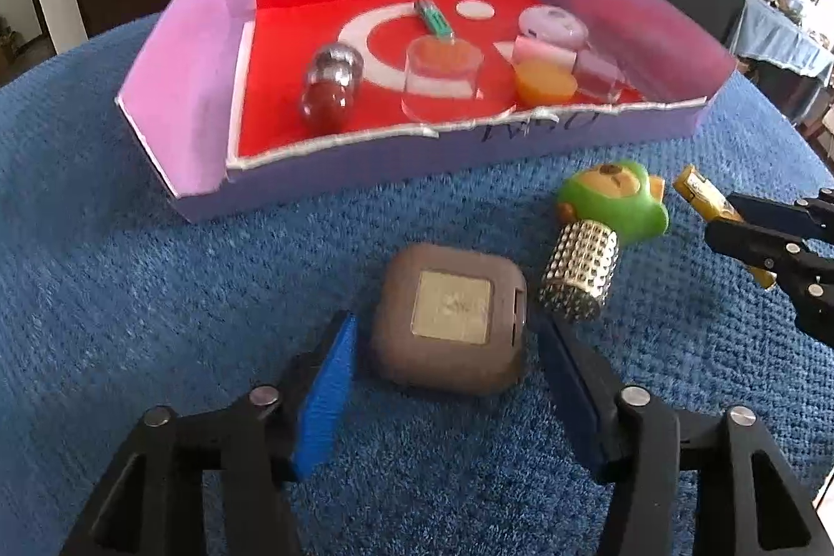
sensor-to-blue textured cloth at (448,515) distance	94mm
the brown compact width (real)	47mm
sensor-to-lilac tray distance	131mm
